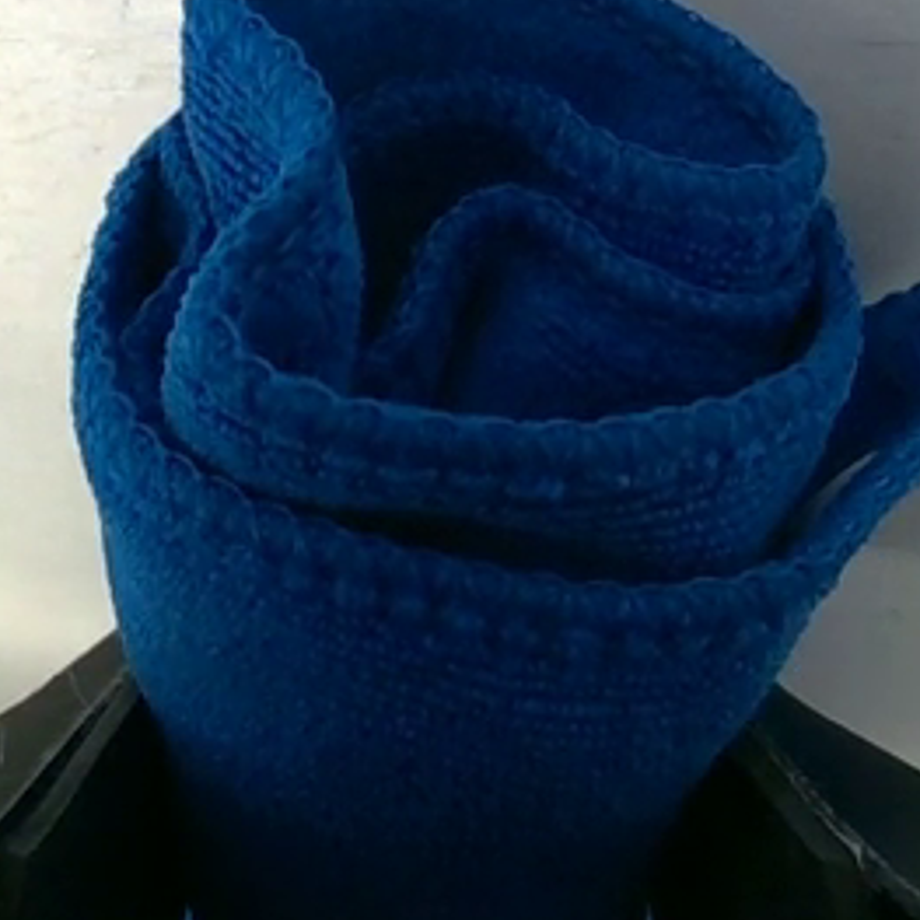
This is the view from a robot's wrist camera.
Q: how wide the blue terry towel located at (547, 494) is, in mm? No need to be exact.
A: It's about 54mm across.
